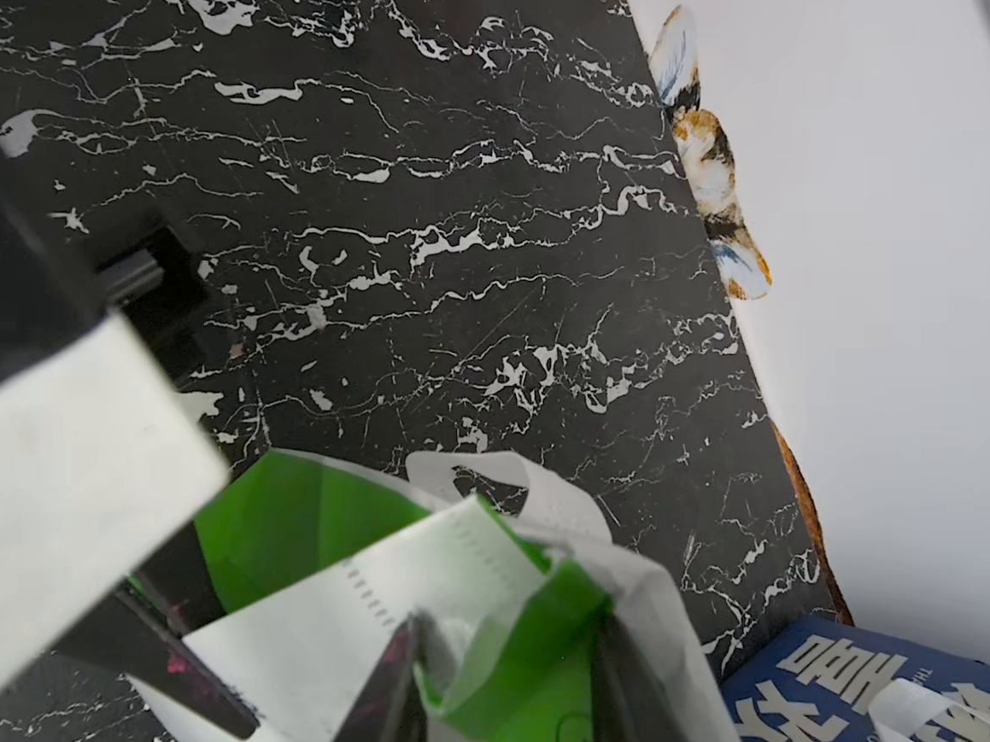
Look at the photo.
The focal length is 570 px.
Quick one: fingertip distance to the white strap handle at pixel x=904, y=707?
38cm

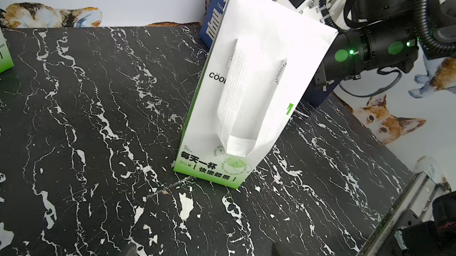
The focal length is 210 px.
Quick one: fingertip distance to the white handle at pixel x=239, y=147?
19cm

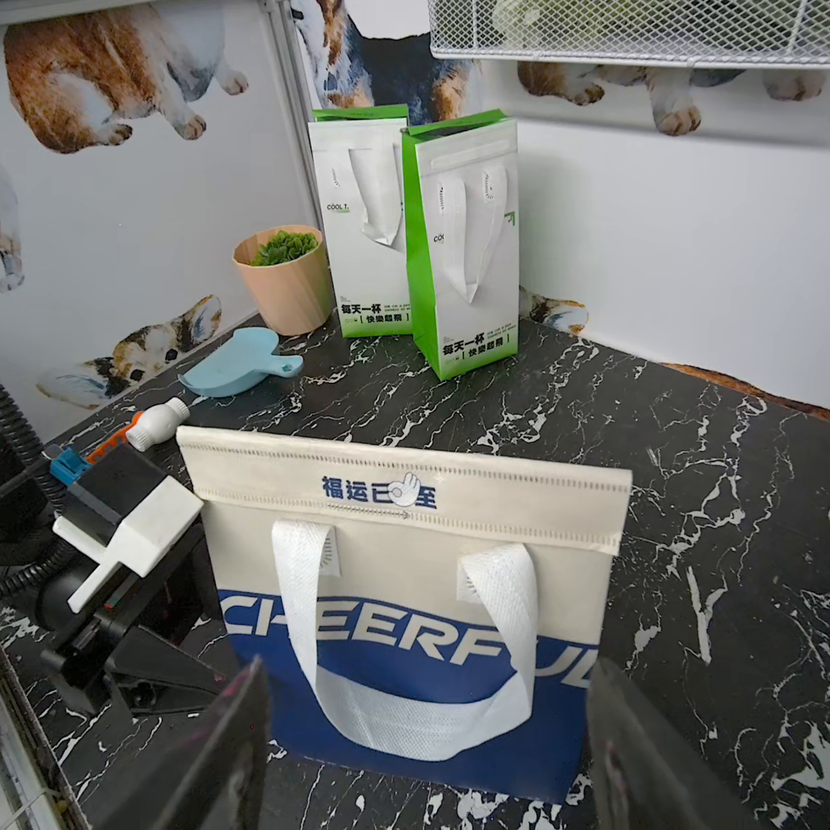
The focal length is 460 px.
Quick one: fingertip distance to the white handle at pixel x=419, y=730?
18cm

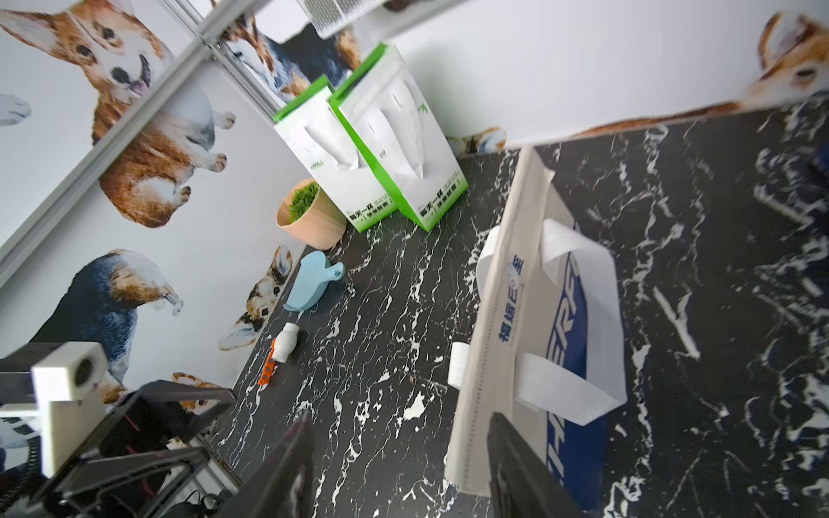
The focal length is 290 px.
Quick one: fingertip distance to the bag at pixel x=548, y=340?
14cm

